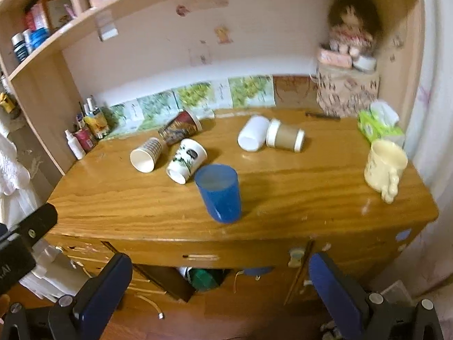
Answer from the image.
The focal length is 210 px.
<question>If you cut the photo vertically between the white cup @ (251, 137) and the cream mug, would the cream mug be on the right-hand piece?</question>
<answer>Yes.</answer>
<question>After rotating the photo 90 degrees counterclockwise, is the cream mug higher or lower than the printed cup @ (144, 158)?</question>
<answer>Higher.</answer>
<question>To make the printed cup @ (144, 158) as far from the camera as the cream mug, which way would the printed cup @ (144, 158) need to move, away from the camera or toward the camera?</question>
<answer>Toward the camera.</answer>
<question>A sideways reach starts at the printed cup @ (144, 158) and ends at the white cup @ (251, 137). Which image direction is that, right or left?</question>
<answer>Right.</answer>
